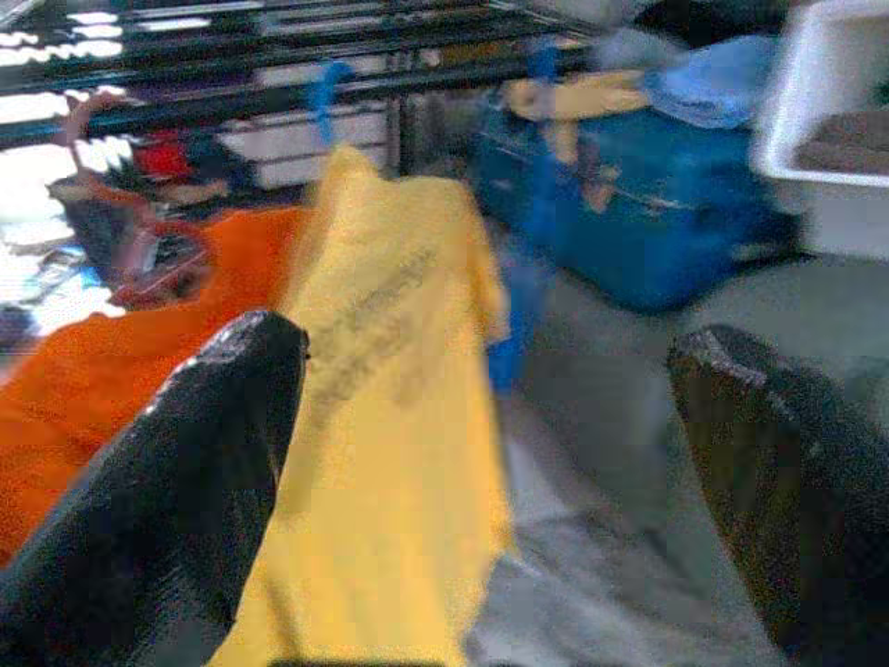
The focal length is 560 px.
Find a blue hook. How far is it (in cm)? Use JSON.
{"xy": [322, 96], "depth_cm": 34.6}
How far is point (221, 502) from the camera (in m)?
0.068
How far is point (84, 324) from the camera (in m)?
0.325
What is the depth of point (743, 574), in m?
0.080
